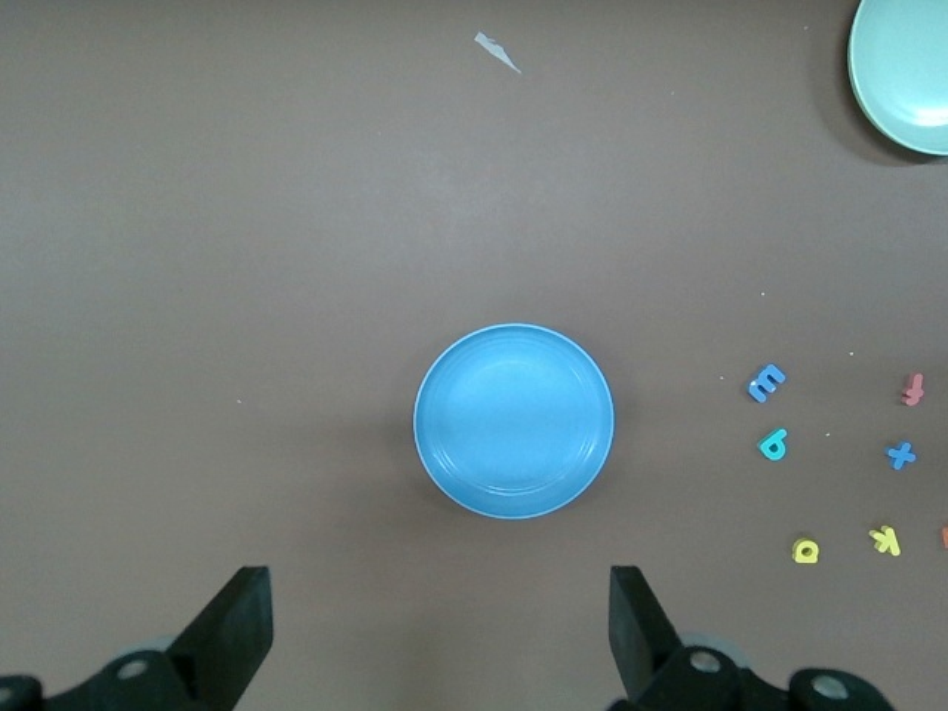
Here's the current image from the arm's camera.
Is the blue plate @ (x=514, y=422) on the gripper's right or left side? Right
The blue plate @ (x=514, y=422): how far in front of the fingers, along the direction the hand points? Around 41.8 centimeters
